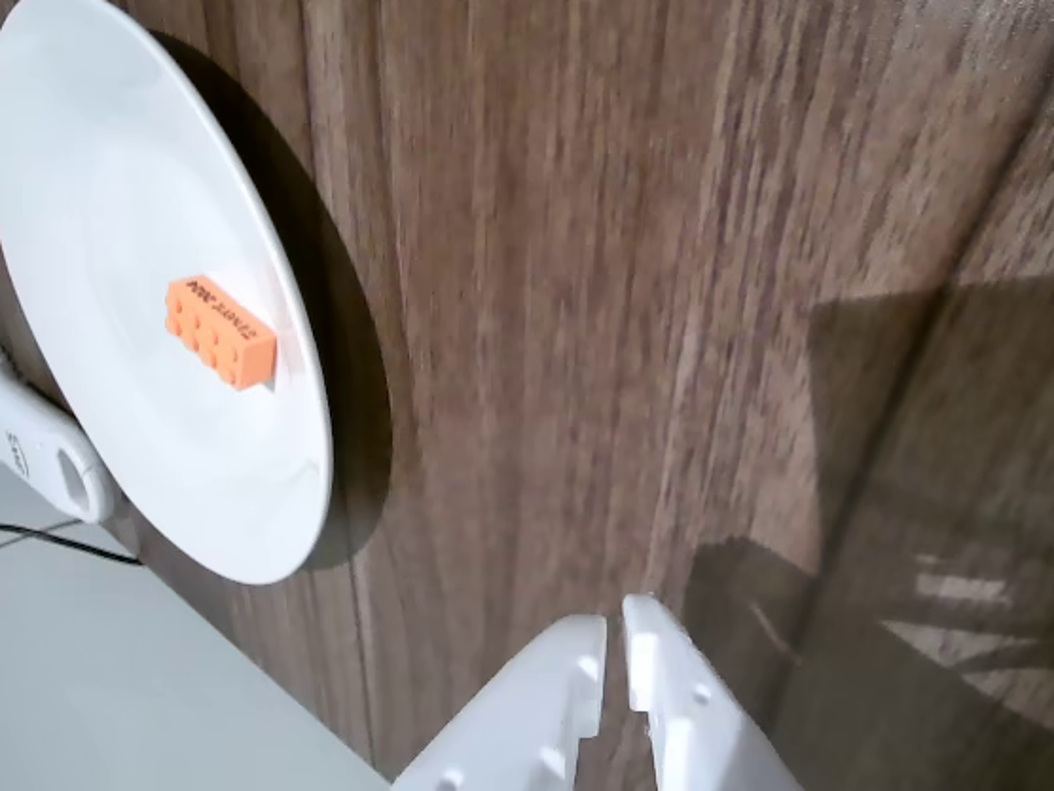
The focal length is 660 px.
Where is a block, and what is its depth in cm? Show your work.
Position in the image: (218, 331)
Edge pixels: (169, 292), (274, 376)
Size in pixels = sqrt((274 - 169)^2 + (376 - 292)^2) = 134 px
Real size ≈ 4.2 cm
Depth = focal length * real size / size in pixels = 660 * 4.2 / 134 = 20.7 cm
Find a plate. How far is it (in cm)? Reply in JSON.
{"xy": [97, 165], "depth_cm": 22.6}
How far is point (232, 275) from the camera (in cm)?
19.6
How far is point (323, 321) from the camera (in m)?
0.191
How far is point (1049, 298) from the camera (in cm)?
8.6
